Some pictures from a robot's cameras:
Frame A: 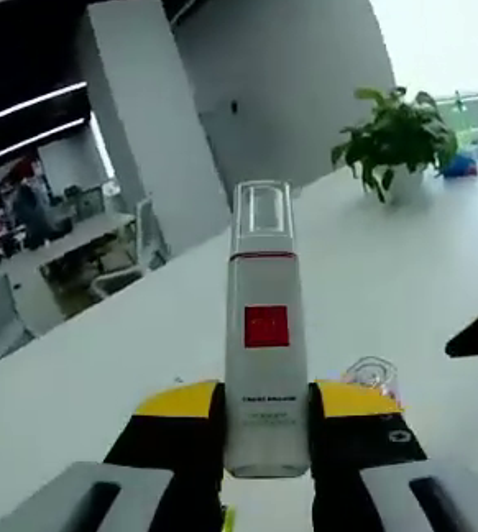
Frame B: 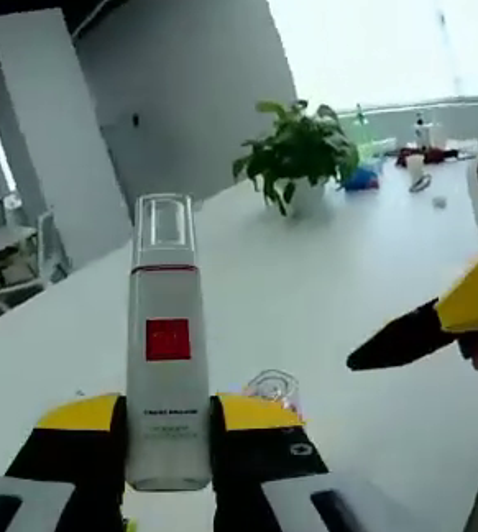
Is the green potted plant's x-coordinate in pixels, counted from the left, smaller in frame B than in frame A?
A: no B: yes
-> B
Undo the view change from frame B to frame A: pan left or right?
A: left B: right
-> B
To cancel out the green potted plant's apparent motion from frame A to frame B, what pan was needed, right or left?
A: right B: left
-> B
